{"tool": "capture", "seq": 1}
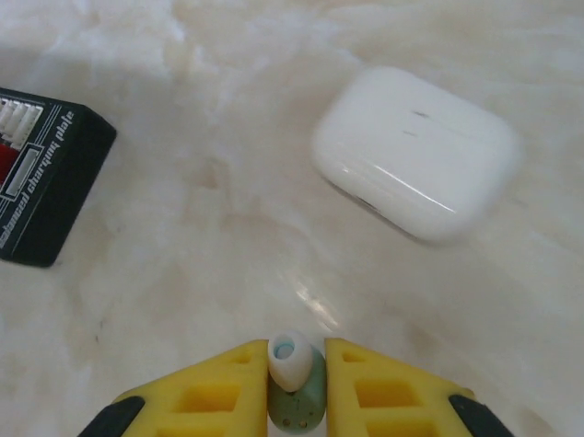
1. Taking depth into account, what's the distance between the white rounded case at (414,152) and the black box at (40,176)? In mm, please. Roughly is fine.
The direct distance between the white rounded case at (414,152) and the black box at (40,176) works out to 139 mm.
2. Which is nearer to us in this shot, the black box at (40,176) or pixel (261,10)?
Of pixel (261,10) and the black box at (40,176), the one nearer the lens is the black box at (40,176).
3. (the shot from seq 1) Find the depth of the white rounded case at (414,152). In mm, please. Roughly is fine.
The camera is separated from the white rounded case at (414,152) by 108 mm.
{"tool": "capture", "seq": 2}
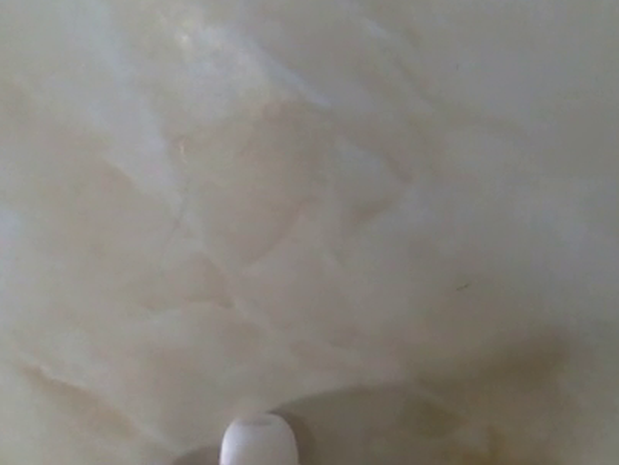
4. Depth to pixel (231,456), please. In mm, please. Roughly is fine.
The camera is separated from pixel (231,456) by 98 mm.
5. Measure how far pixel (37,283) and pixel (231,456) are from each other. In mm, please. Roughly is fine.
The distance of pixel (37,283) from pixel (231,456) is about 44 mm.
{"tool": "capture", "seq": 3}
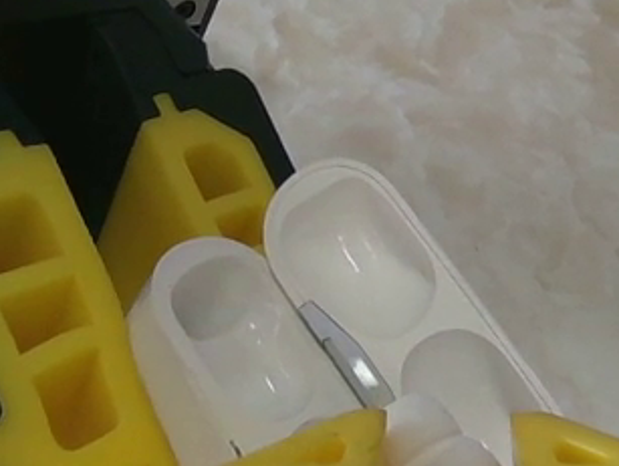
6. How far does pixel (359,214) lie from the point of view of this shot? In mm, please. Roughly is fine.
Pixel (359,214) has a depth from the camera of 121 mm.
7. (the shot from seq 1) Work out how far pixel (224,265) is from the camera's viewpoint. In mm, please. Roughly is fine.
From the lens, pixel (224,265) is about 131 mm away.
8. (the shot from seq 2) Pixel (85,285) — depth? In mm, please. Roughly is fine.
The picture puts pixel (85,285) at a depth of 99 mm.
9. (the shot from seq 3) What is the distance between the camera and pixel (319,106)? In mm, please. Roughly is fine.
In camera coordinates, pixel (319,106) has a depth of 414 mm.
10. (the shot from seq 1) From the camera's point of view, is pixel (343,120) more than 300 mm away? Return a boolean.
False
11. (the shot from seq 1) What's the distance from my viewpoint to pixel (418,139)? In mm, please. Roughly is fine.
The camera depth at pixel (418,139) is 108 mm.
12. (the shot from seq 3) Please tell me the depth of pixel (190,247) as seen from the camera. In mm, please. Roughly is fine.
The camera is separated from pixel (190,247) by 119 mm.
